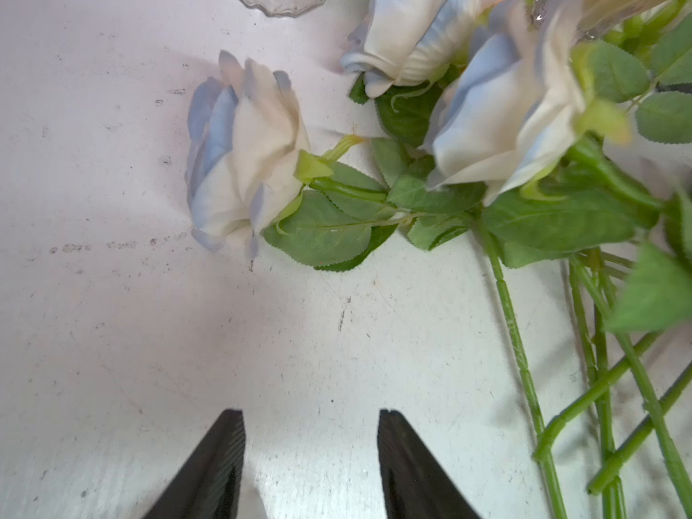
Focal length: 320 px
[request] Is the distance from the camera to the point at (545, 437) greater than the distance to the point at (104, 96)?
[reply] yes
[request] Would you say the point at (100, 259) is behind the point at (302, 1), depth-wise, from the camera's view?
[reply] no
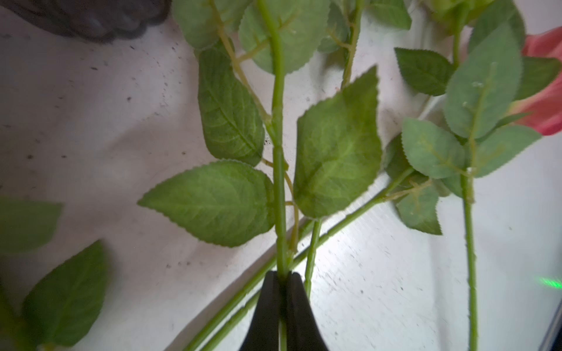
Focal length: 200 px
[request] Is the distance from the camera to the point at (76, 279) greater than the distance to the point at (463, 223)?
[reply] no
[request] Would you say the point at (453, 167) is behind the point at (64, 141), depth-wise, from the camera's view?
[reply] yes
